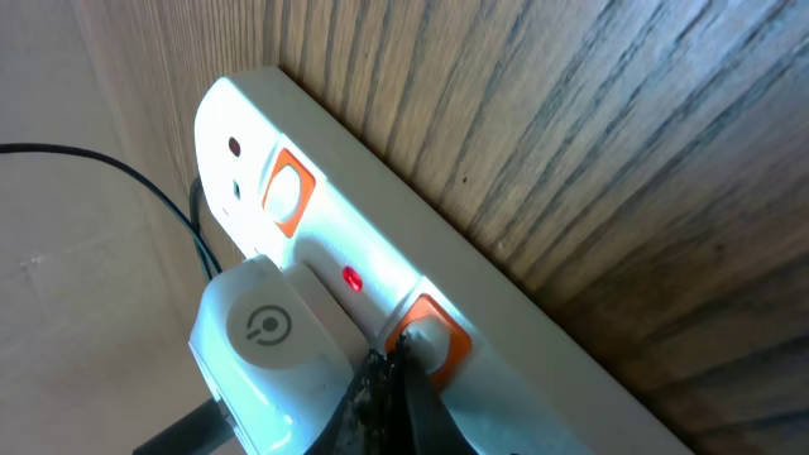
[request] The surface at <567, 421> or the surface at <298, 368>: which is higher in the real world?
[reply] surface at <298, 368>
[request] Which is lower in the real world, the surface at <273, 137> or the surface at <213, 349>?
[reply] surface at <273, 137>
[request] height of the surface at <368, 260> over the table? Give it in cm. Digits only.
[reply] 2.2
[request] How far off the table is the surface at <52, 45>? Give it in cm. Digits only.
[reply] 1.9
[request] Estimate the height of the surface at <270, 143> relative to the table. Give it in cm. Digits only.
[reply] 2.1
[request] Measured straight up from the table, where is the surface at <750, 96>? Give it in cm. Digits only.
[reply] 0.0
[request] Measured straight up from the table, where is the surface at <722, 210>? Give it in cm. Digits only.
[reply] 0.0
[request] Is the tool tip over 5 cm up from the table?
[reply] no
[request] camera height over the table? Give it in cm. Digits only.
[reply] 7.0
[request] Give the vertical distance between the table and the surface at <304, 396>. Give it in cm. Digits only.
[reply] 4.9
